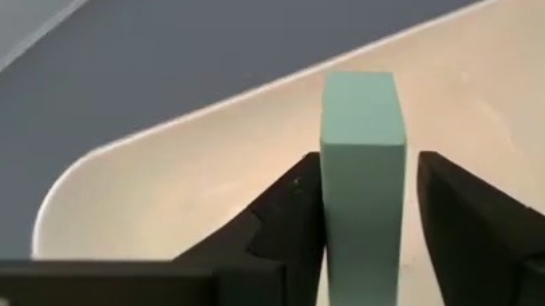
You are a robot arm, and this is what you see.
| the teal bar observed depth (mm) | 77 |
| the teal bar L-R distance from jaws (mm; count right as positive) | -5 |
